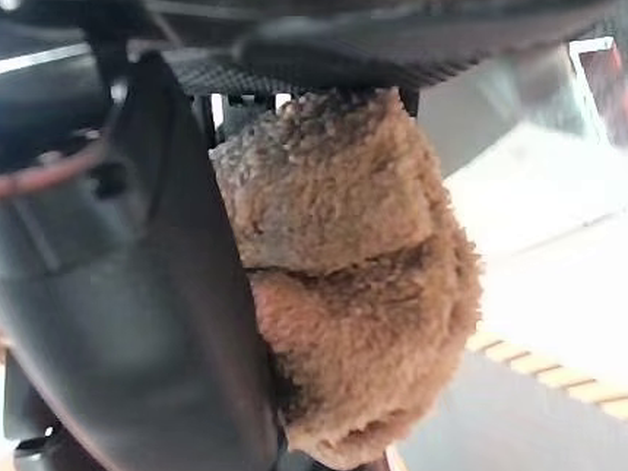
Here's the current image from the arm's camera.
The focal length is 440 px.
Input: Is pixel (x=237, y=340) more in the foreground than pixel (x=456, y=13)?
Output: no
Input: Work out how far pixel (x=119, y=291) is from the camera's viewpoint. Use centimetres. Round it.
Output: 6 centimeters
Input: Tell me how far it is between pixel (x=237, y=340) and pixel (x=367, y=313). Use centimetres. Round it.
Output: 2 centimeters
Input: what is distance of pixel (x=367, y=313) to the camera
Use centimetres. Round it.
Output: 8 centimeters
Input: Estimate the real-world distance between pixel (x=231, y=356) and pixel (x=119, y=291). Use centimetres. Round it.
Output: 2 centimeters
